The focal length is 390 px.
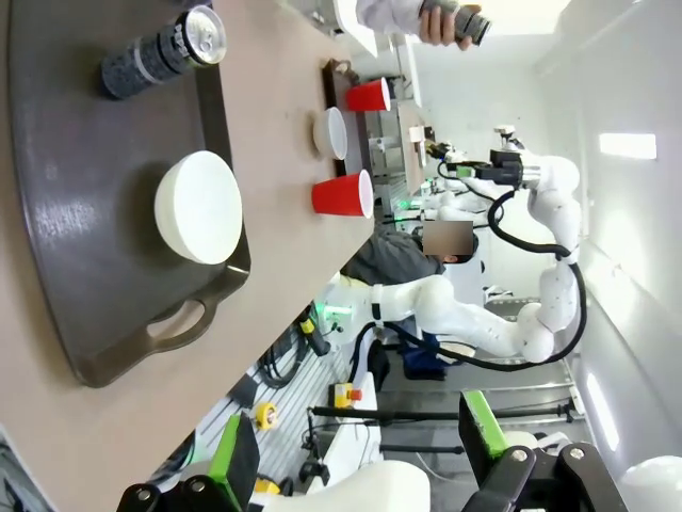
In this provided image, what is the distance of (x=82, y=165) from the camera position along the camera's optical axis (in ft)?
0.874

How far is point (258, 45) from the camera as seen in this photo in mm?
563

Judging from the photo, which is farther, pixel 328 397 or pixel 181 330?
pixel 328 397

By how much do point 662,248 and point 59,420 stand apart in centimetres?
322.2

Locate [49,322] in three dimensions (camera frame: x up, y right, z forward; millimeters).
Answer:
(-47, -223, 235)

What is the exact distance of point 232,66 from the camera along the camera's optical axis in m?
0.494

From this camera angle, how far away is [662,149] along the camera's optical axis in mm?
1999

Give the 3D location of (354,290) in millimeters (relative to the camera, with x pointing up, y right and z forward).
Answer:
(-87, 42, 1165)

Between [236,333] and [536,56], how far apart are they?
4.815m

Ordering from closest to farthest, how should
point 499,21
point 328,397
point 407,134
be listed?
point 328,397
point 407,134
point 499,21

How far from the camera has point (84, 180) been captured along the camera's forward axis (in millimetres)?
270

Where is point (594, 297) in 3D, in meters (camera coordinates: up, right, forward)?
(-0.357, 2.581, 3.342)

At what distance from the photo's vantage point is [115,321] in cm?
30.2

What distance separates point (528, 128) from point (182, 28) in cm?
499.1

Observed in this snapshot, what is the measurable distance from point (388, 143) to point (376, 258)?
120.2 cm

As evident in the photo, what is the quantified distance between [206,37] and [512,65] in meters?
4.926

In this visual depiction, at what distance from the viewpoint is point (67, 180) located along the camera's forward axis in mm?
253

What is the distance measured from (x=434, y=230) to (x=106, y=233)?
2.144 m

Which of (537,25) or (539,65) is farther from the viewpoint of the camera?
(539,65)

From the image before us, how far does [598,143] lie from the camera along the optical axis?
9.951ft

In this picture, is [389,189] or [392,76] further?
[392,76]

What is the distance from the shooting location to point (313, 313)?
1.014 meters

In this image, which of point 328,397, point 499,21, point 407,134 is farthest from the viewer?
point 499,21
